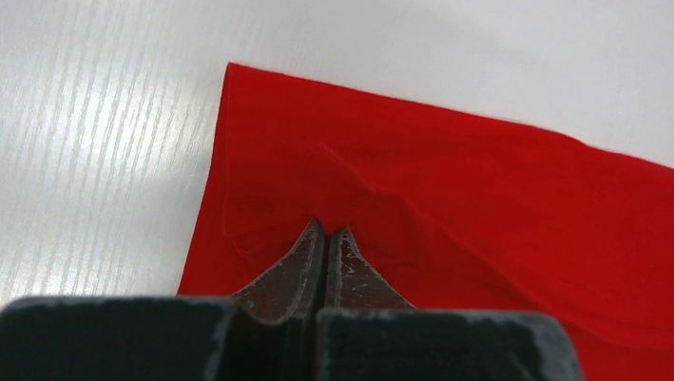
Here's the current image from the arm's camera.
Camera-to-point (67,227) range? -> Estimated at 15.9 centimetres.
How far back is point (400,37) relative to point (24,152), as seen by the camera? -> Close to 4.9 centimetres.
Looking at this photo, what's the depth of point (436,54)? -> I'd estimate 21.0 centimetres.
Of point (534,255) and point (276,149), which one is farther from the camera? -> I'd go with point (534,255).
